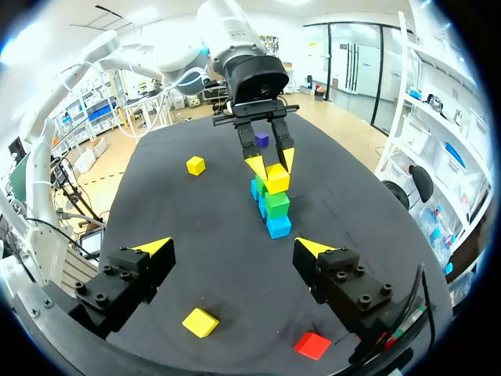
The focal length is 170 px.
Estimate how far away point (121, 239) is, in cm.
25.1
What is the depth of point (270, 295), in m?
0.18
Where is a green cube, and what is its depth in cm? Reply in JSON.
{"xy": [277, 203], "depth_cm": 23.0}
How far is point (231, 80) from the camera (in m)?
0.19
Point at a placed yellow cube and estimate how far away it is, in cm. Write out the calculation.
Position in the image: (279, 178)
Edges: (273, 164), (280, 192)
Size in the image = √((280 - 273)² + (192 - 164)²) = 29 px
Real size ≈ 4.2 cm
Depth = focal length × real size / size in the image = 170 × 4.2 / 29 = 24.6 cm
